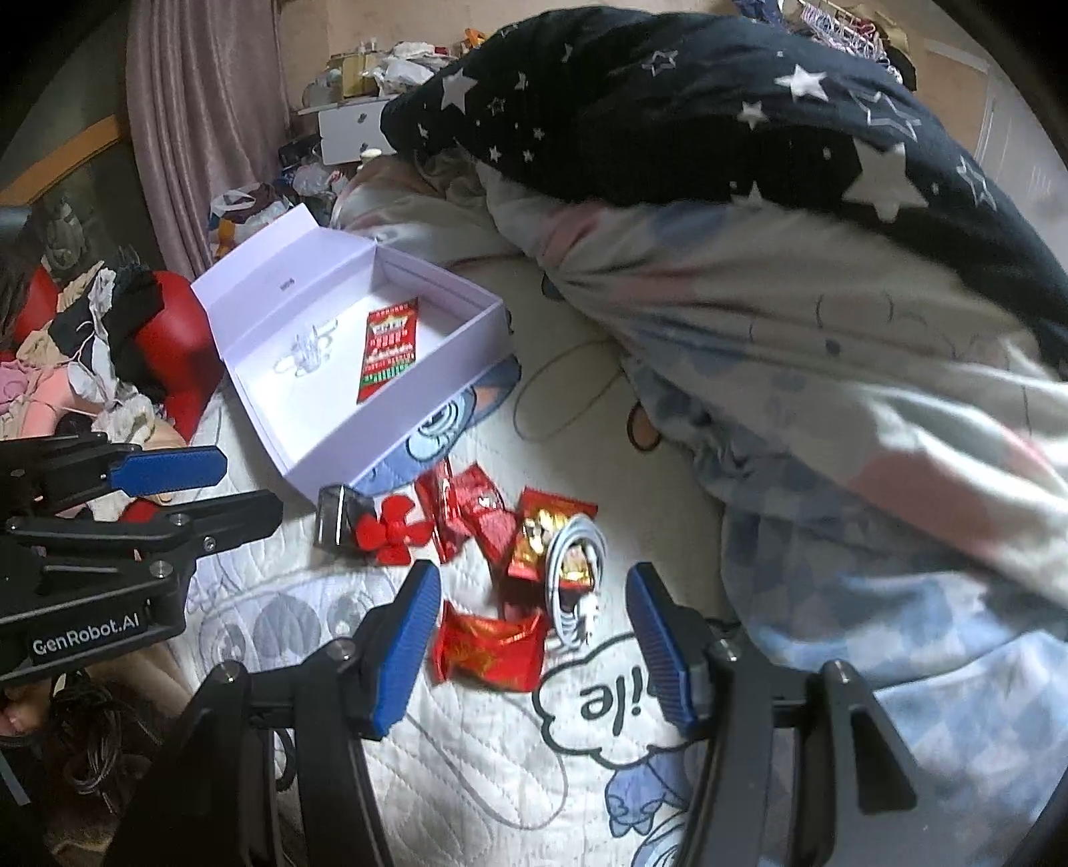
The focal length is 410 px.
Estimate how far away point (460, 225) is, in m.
0.423
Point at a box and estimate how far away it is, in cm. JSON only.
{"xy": [298, 278], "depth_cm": 38.6}
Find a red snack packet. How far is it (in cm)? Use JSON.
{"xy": [480, 501], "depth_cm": 27.9}
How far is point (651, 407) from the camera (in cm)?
31.0
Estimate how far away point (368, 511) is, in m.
0.270
